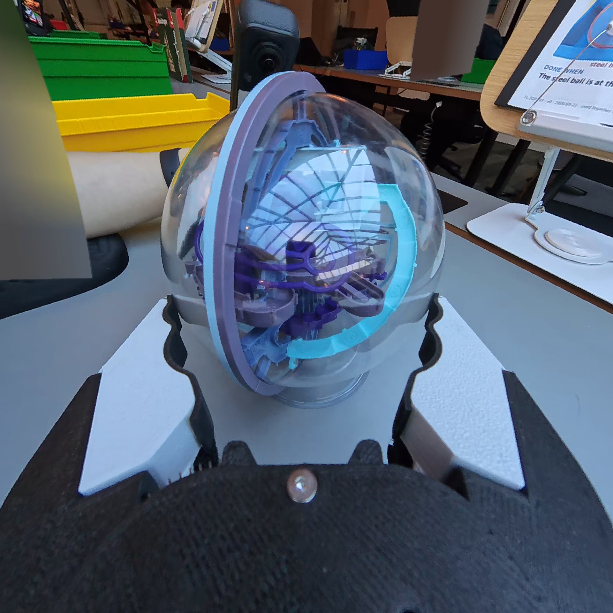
| pixel (72, 22) z-depth | 66.8 inches |
| depth difference (the sheet at (578, 70) farther than pixel (30, 522)) | 7.8 inches |
| pixel (250, 305) depth | 3.9 inches |
| pixel (100, 428) camera depth | 2.5 inches |
